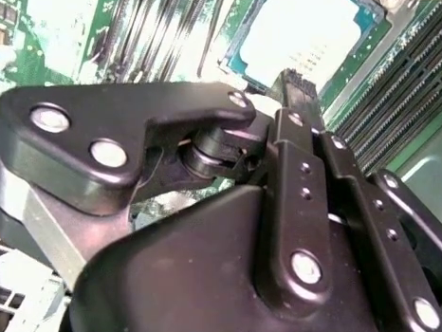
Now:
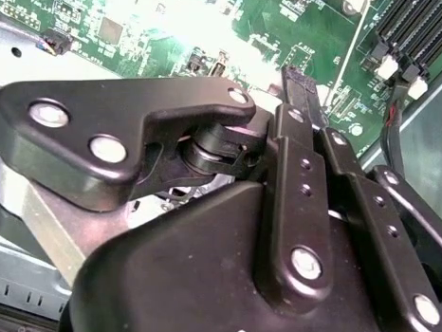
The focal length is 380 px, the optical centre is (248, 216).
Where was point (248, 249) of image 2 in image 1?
on the gripper
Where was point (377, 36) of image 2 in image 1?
hidden
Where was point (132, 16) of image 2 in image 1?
hidden
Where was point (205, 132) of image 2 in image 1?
moved
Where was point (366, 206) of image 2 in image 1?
on the gripper
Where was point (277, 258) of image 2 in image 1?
on the gripper
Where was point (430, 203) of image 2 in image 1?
hidden
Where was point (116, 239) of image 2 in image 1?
on the gripper
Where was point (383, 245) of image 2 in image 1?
on the gripper
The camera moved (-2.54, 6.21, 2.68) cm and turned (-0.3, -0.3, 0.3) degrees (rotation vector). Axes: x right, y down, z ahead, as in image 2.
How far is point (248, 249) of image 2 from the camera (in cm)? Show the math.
Same point in image 1: it moves with the camera, so can't triangulate
Depth ≈ 6.9 cm
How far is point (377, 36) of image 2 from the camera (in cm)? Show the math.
Same point in image 1: hidden, so can't triangulate
Depth ≈ 18.3 cm
